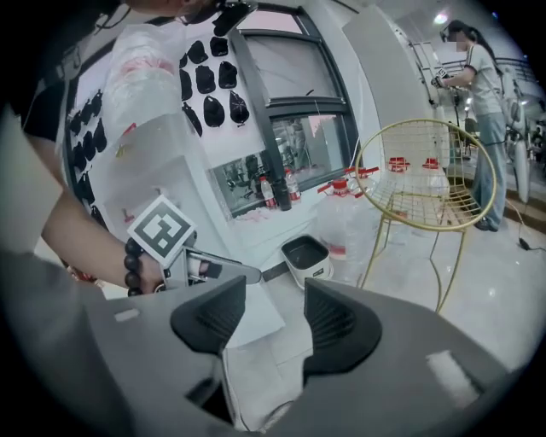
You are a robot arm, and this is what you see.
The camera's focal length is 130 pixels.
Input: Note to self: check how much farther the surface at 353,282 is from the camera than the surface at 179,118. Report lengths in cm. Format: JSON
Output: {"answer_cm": 40.0}
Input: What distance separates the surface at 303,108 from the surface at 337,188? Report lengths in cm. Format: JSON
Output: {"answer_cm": 79.7}
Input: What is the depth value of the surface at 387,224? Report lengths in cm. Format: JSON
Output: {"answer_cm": 65.9}
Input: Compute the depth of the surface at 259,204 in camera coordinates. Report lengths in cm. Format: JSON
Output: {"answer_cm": 94.0}
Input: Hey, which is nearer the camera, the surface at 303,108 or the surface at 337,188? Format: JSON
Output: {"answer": "surface at 337,188"}
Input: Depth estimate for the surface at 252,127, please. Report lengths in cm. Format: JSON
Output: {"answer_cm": 82.3}
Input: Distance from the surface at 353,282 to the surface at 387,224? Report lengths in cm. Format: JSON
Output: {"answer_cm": 42.4}
